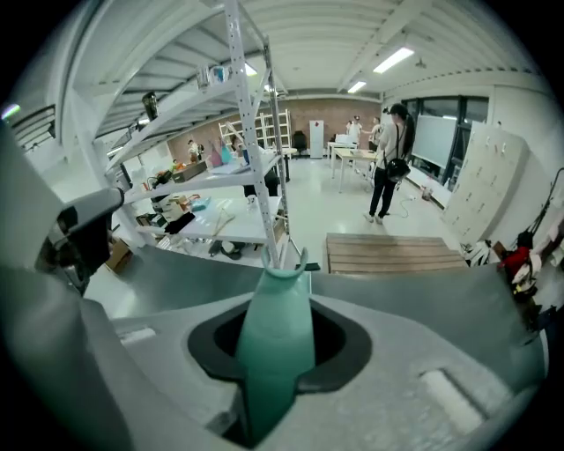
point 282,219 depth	1.43 meters
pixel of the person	388,158
